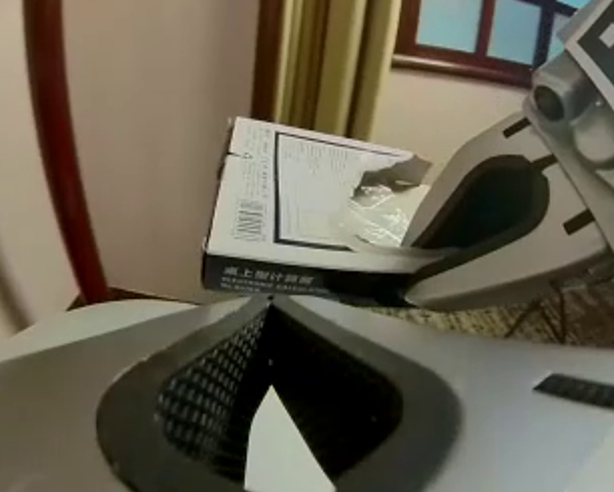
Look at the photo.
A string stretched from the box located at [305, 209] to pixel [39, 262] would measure 93 cm.
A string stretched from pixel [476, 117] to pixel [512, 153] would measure 104 cm.
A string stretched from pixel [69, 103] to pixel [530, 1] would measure 139 cm.
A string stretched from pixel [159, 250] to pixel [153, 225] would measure 9 cm.
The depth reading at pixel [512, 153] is 14 cm.
